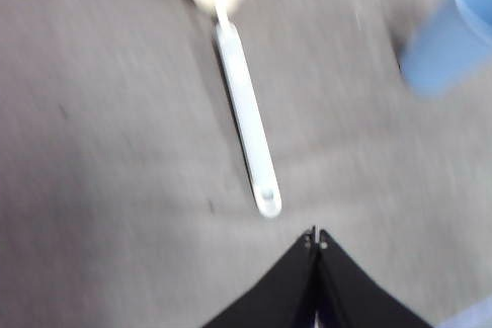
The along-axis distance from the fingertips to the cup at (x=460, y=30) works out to 293 millimetres.
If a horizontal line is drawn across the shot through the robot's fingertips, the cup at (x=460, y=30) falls above it.
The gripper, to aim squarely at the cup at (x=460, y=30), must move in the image up.
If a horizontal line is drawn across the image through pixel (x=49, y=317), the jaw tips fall above it.
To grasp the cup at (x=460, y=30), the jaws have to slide right.
